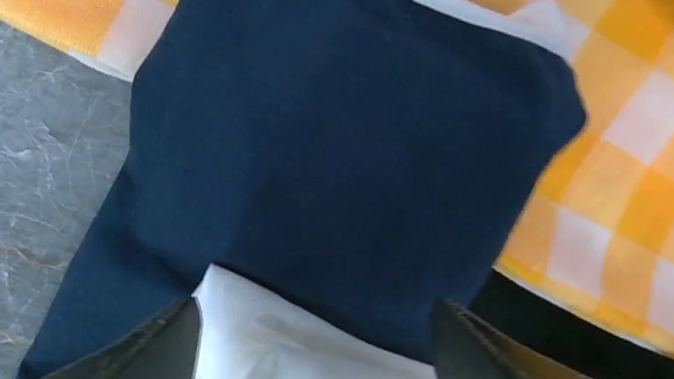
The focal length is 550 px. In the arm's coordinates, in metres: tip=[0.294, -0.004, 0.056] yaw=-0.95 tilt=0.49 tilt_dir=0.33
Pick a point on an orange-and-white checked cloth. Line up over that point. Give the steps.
Orange-and-white checked cloth: pixel (641, 233)
Where the gripper would land: (309, 293)
Offset right in the image ≈ 0.125 m
Offset up in the image ≈ 0.000 m
Image right, in the arm's axes = (cos(yaw), sin(yaw)) = (cos(-0.95), sin(-0.95)) = (0.582, -0.813)
Image up, in the arm's axes = (-sin(yaw), cos(yaw)) = (0.813, 0.582)
Move = offset right × image right + offset up × image up = 0.125 × (0.582, -0.813) + 0.000 × (0.813, 0.582) = (0.073, -0.102) m
Goal = tip + move = (0.294, -0.004) + (0.073, -0.102) = (0.367, -0.106) m
Distance to move = √(0.073² + (-0.102)²) = 0.125 m
Lined up to begin with (within 0.02 m)? 0.125 ≥ 0.02, so no
